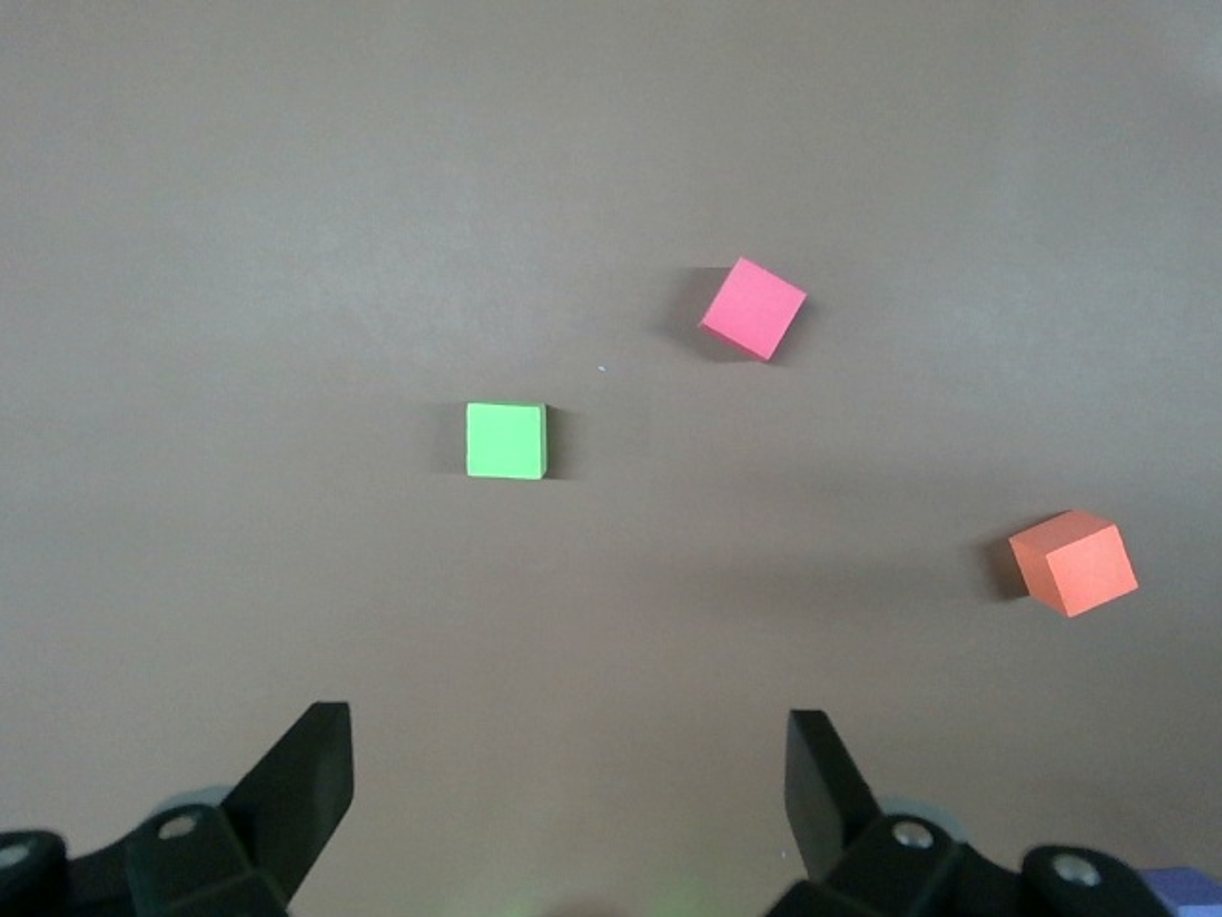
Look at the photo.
Judging by the image, how wide do you think the green block near (506,434) is? [meters] 0.062 m
Judging by the image, how wide do you think the red block near (753,310) is? [meters] 0.059 m
What's the as-the-crow-flies distance from the purple block near (1194,887) to the green block near (506,434)? [meters] 0.748 m
